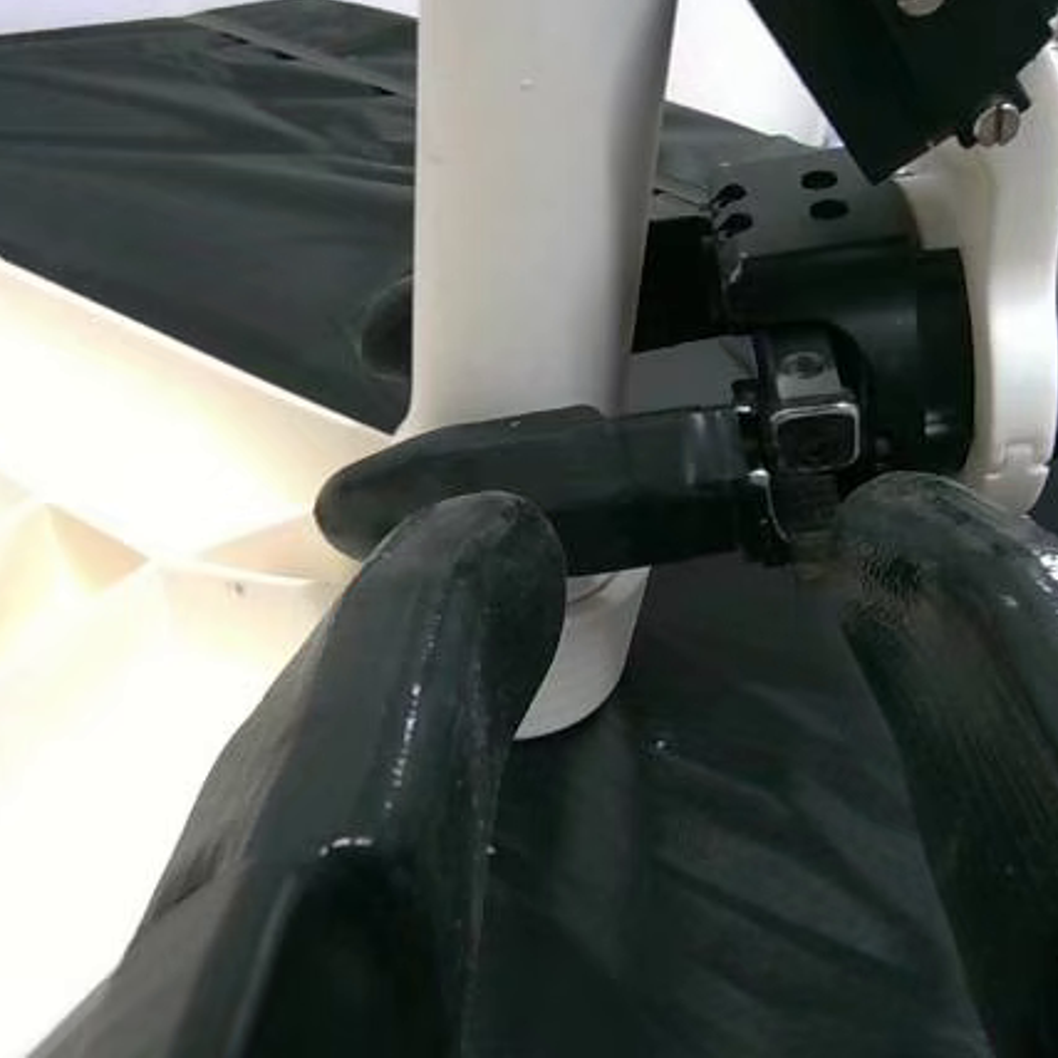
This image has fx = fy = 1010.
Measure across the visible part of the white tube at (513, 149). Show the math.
True size ~ 3.3 cm
Opposite edges: (420, 146), (652, 154)
Size in pixels = sqrt((652 - 420)**2 + (154 - 146)**2) = 232 px
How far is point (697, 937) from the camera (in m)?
0.166
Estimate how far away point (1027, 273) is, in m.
0.134
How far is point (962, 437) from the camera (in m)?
0.144
